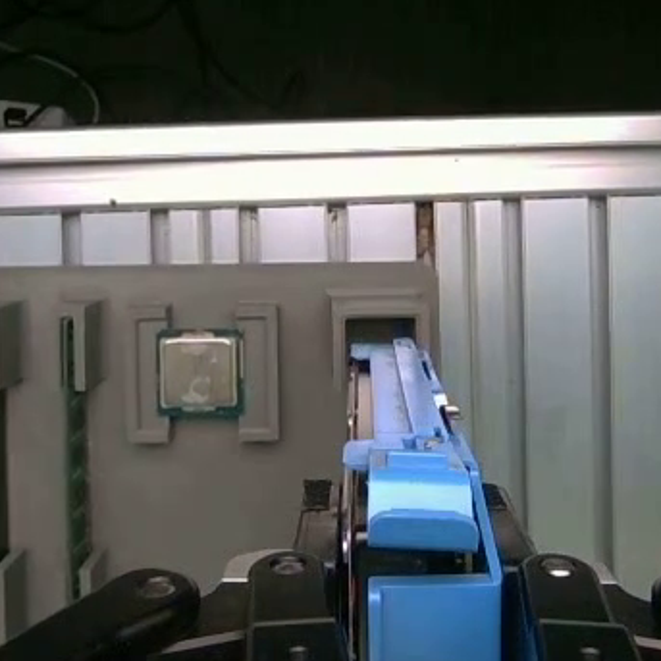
To get to the spot where the processor chip near (x=197, y=372) is, the grey tray near (x=211, y=519) should go, by the camera's axes, 3 millimeters left, 68 millimeters up and 13 millimeters back.
Since the grey tray near (x=211, y=519) won't move, the disk must go to the left in the image to meet it.
In image terms, the vertical direction the grey tray near (x=211, y=519) must move to reach the disk is up.
Relative to the disk, the grey tray near (x=211, y=519) in camera depth is farther.
